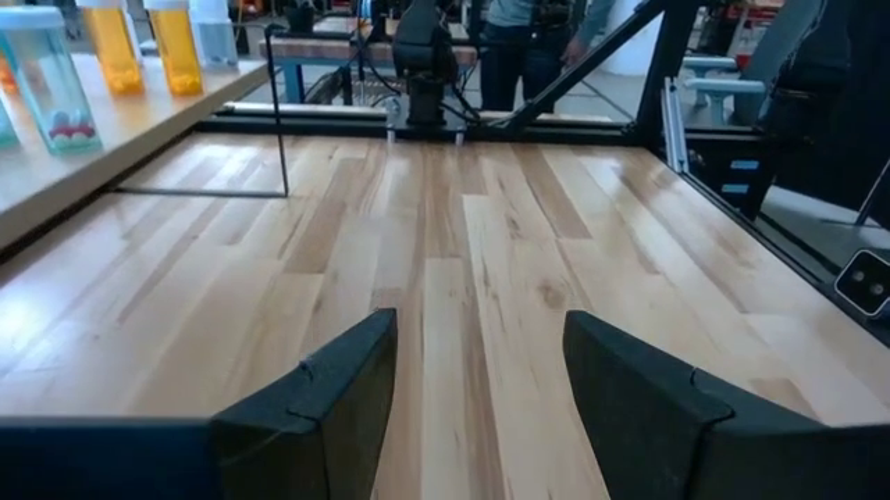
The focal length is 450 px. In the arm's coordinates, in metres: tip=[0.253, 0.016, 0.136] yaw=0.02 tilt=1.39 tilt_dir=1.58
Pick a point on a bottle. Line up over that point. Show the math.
Bottle: pixel (121, 71)
Spot straight below the gripper: below the picture
Gap right in the picture ≈ -0.239 m
Gap up in the picture ≈ 0.248 m
Picture right, in the arm's axes = (cos(yaw), sin(yaw)) = (cos(0.02), sin(0.02)) = (1.000, 0.020)
Picture up, in the arm's axes = (-sin(yaw), cos(yaw)) = (-0.020, 1.000)
Move = gap right × picture right + gap up × picture up = -0.239 × (1.000, 0.020) + 0.248 × (-0.020, 1.000) = (-0.244, 0.243) m
Target = tip + move = (0.253, 0.016) + (-0.244, 0.243) = (0.009, 0.259) m
Distance to move = √((-0.244)² + 0.243²) = 0.344 m
Lined up before the move (within 0.02 m)? 0.344 ≥ 0.02, so no
